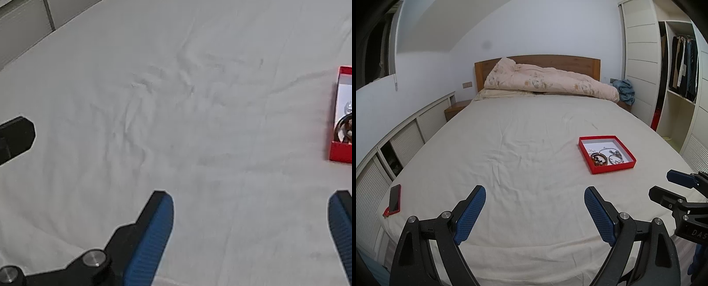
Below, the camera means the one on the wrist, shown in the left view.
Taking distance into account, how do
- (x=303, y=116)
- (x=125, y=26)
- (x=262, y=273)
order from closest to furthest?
(x=262, y=273), (x=303, y=116), (x=125, y=26)

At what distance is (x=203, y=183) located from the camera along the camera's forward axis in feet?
1.397

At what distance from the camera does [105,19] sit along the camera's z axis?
1.011 meters

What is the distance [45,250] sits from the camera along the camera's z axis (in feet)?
1.281

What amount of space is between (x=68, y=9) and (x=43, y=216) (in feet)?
5.312

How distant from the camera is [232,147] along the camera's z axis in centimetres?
46.2

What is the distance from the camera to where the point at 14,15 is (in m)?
1.410

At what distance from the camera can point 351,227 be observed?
86 mm

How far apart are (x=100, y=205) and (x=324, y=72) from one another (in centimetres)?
46.9

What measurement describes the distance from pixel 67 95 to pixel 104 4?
0.657 metres

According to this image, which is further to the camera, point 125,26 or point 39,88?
point 125,26

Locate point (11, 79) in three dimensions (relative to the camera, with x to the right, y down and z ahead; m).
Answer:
(-0.487, -0.165, 0.812)

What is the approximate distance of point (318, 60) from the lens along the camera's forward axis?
0.587m

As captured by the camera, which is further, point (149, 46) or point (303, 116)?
point (149, 46)

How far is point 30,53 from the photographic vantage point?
93.0cm

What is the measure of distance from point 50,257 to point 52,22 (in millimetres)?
1612

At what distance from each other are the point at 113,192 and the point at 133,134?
0.394 ft

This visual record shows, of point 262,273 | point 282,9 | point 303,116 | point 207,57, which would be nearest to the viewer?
point 262,273

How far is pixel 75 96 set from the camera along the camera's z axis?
2.168 ft

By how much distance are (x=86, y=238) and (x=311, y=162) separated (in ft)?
1.067

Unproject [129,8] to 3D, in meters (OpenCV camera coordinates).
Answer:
(-0.186, -0.473, 1.053)

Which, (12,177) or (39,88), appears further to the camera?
(39,88)

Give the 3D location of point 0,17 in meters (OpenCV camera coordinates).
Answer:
(-0.936, -0.587, 1.342)
